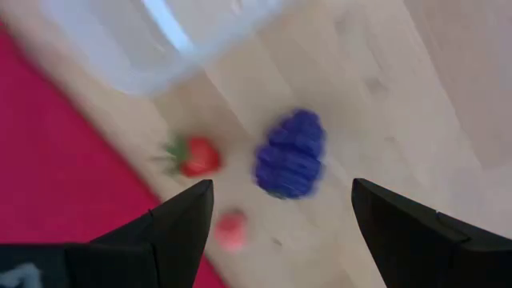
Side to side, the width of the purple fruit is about 4.7 cm.
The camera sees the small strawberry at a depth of 19.6 cm.
